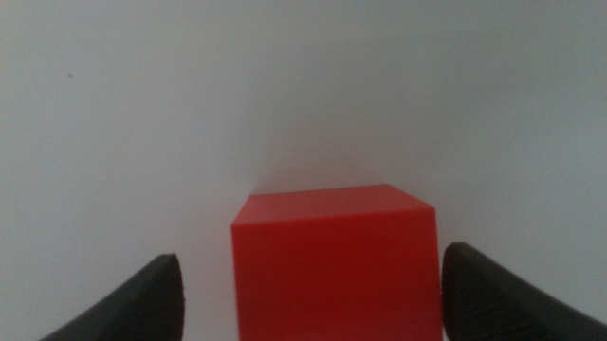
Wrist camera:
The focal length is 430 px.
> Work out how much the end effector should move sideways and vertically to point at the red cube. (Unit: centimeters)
Right by 0.5 cm, up by 1.2 cm.
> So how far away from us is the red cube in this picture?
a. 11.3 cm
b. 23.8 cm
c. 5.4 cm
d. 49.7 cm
a. 11.3 cm
